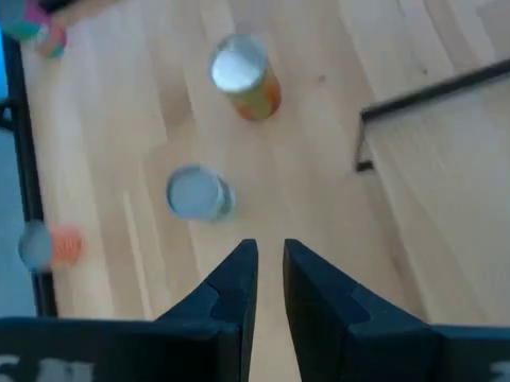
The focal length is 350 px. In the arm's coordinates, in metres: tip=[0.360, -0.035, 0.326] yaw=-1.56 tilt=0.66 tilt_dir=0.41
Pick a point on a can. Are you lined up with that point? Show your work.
Can: pixel (241, 72)
Going straight down, the gripper lands at: (325, 275)
Offset right in the picture ~ -0.070 m
Offset up in the picture ~ 0.217 m
Picture right, in the arm's axes = (cos(yaw), sin(yaw)) = (cos(-1.56), sin(-1.56)) = (0.011, -1.000)
Picture up, in the arm's axes = (-sin(yaw), cos(yaw)) = (1.000, 0.011)
Move = offset right * picture right + offset up * picture up = -0.070 * (0.011, -1.000) + 0.217 * (1.000, 0.011) = (0.216, 0.072) m
New position = tip + move = (0.360, -0.035) + (0.216, 0.072) = (0.576, 0.037) m
Distance to move = sqrt(0.216**2 + 0.072**2) = 0.228 m
Lined up (within 0.02 m)? 0.228 >= 0.02, so no
